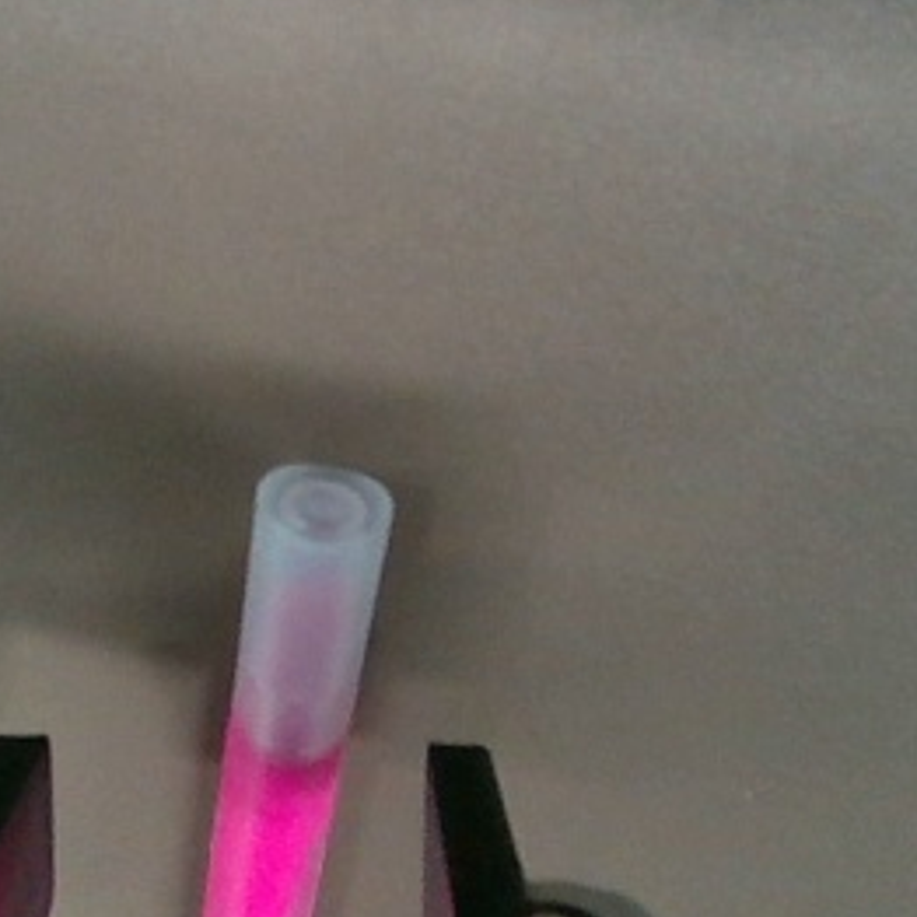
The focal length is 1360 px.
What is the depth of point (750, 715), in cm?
17.3
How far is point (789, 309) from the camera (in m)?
0.142
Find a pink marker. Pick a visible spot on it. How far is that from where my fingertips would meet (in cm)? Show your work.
Where the fingertips would meet: pixel (233, 870), depth ≈ 16.4 cm
Pink marker: pixel (320, 519), depth ≈ 15.3 cm
Forward = object depth - fingertip depth = 15.3 - 16.4 = -1.1 cm
Right of the fingertips ≈ 1.1 cm
Down from the fingertips ≈ -4.4 cm
Distance = √(forward² + right² + down²) = √((-1.1)² + 1.1² + (-4.4)²) = 4.7 cm
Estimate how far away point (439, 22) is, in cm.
12.8
